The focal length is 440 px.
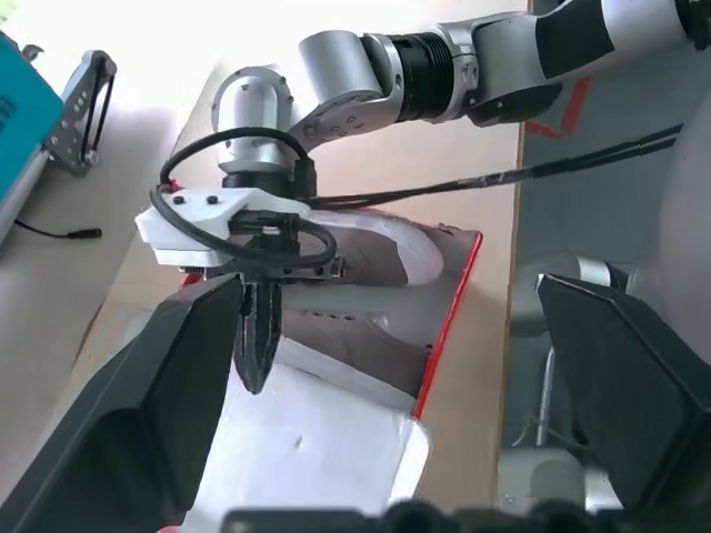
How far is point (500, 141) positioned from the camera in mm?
456

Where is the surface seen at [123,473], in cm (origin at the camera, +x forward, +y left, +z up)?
(6.2, 3.3, -2.9)

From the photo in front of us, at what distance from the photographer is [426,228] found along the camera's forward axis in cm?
34.7

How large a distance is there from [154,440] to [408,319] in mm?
289

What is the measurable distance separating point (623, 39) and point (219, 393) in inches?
12.25

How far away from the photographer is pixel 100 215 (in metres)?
0.472

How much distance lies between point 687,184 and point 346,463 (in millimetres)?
275

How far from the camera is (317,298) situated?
364 mm

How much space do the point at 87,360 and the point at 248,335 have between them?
0.794ft

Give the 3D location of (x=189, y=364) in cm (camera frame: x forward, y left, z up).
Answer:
(7.3, 2.7, -1.6)

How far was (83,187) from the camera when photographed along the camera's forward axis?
49.1 centimetres

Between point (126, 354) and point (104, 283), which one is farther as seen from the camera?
point (104, 283)

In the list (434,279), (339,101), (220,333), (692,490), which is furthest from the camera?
(434,279)

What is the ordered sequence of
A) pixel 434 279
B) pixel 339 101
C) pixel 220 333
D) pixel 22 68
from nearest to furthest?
pixel 220 333, pixel 339 101, pixel 434 279, pixel 22 68

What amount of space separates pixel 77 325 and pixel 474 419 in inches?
14.72

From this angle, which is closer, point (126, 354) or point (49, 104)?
point (126, 354)

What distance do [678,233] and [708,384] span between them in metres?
0.251

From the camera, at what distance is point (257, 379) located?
261 millimetres

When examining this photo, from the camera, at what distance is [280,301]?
0.859 feet

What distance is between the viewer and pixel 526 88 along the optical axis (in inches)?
11.61

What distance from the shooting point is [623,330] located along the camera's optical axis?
7.3 cm

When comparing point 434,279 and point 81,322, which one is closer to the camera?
point 434,279

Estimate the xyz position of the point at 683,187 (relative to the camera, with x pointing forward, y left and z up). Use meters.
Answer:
(0.263, -0.201, 0.051)
